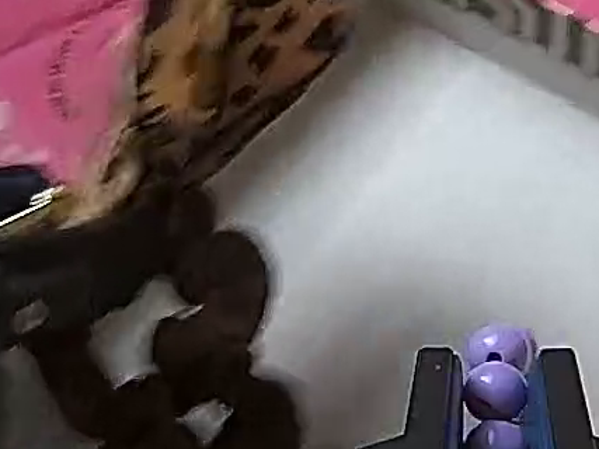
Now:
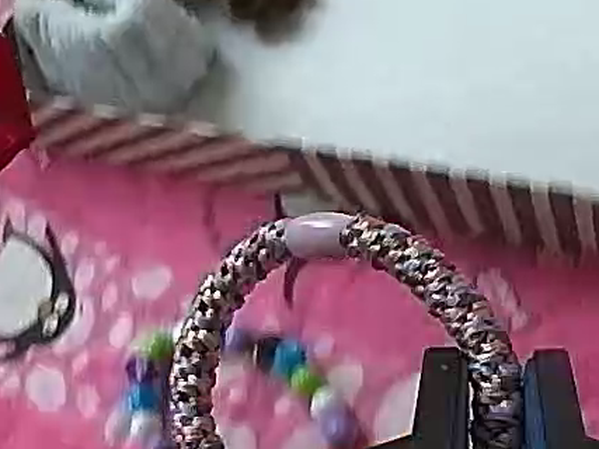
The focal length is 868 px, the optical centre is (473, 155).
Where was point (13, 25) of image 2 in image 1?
out of view
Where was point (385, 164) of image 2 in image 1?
out of view
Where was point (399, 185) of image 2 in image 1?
out of view
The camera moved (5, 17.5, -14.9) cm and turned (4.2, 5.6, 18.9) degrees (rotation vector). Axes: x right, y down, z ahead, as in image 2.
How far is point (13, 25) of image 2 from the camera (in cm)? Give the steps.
In image 1: out of view, so can't triangulate
Depth by eye: about 29.6 cm
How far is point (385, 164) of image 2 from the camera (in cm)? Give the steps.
In image 1: out of view, so can't triangulate
Depth by eye: about 23.1 cm
